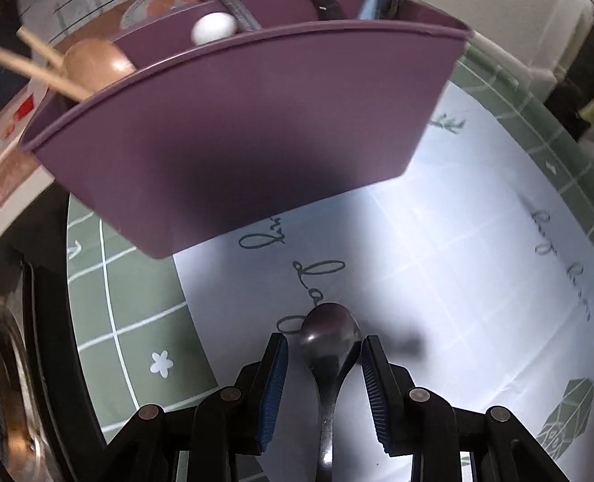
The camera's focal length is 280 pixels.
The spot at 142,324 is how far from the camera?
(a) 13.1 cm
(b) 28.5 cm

(a)

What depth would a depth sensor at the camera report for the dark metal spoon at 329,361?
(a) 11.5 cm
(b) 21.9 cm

(a)

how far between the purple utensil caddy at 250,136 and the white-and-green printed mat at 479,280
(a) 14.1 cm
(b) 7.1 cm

(a)

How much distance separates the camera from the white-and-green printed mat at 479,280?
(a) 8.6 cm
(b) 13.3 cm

(b)

